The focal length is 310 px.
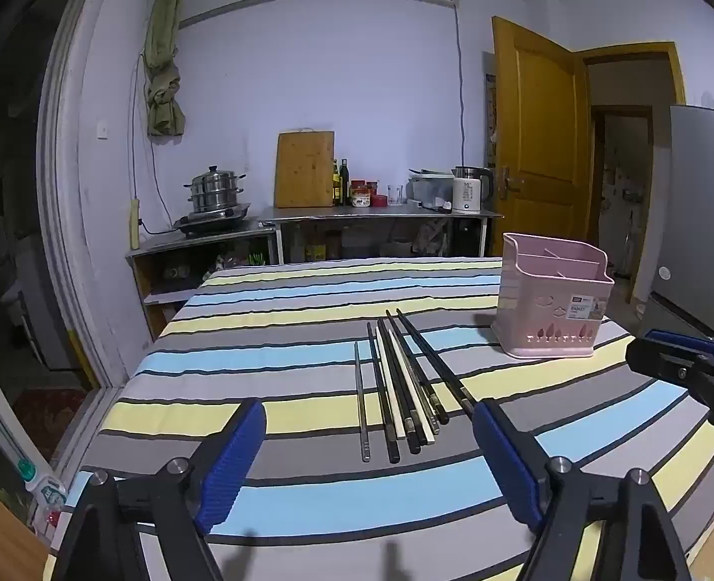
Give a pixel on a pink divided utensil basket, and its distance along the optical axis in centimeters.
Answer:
(550, 304), 31.5 centimeters

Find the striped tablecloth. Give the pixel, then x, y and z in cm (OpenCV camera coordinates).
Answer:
[294,339], at (-8.3, 6.4, 40.1)

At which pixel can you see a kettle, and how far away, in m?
(469, 193), 1.370 m

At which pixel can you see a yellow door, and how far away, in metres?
(540, 153), 1.438 metres

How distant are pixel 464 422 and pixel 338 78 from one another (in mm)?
1829

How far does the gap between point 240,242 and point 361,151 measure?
864mm

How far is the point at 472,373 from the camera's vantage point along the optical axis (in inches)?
12.56

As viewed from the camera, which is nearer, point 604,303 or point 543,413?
point 543,413

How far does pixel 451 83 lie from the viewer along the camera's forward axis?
5.090 feet

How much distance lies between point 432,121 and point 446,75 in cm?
35.2

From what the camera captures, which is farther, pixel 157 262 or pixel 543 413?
pixel 157 262

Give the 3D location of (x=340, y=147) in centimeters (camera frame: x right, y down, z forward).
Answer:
(-10.1, -81.6, 162.3)

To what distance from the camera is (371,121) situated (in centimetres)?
159.5

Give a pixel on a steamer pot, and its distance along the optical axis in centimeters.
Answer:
[217, 188], 129.2 centimeters

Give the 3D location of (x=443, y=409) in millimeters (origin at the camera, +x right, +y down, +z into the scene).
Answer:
(82, 112, 268)

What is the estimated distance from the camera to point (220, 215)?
124.1 cm

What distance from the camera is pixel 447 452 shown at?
0.223 meters

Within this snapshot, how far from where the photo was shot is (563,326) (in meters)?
0.324

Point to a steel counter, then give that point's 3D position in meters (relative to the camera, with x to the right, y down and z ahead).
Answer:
(374,213), at (0.078, -0.346, 1.358)

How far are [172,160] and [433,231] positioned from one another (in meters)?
1.581

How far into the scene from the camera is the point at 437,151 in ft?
5.615

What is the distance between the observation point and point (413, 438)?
9.39 inches

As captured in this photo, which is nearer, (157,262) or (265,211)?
(157,262)
